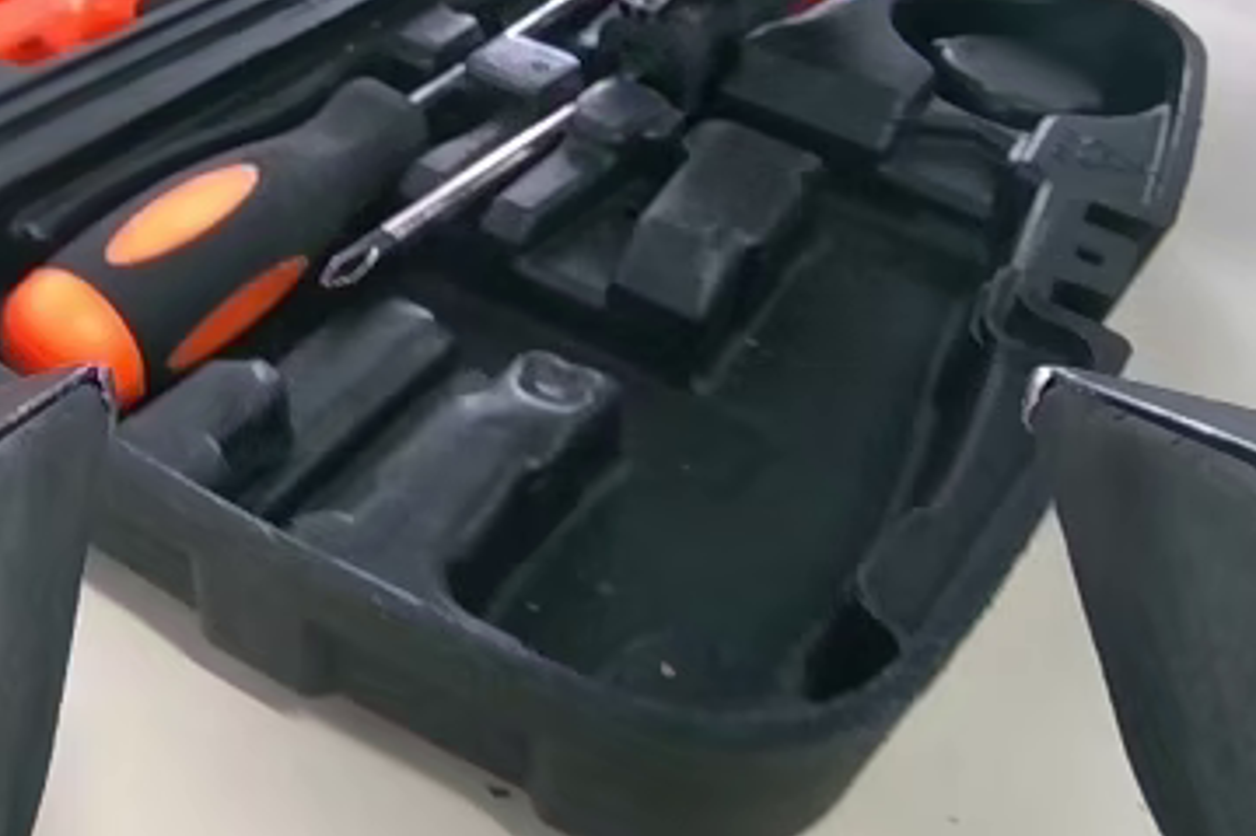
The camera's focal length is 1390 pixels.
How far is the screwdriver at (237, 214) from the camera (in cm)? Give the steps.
Physical span ~ 2.3 cm
Opposite edges: (202, 162), (289, 292)
Span in pixels = sqrt((289 - 202)**2 + (292 - 162)**2) = 156 px
Distance = focal length * physical span / span in pixels = 1390 * 2.3 / 156 = 20.5 cm
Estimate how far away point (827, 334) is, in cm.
23.1
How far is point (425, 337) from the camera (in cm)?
20.3
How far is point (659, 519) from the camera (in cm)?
19.3
